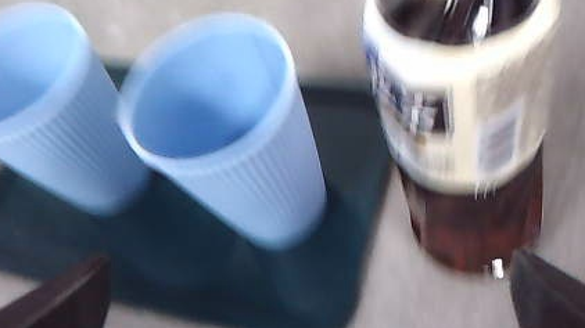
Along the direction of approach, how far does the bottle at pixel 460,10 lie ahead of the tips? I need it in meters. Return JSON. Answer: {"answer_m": 0.075}
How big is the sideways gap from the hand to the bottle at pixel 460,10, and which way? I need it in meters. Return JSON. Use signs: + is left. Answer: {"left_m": -0.042}
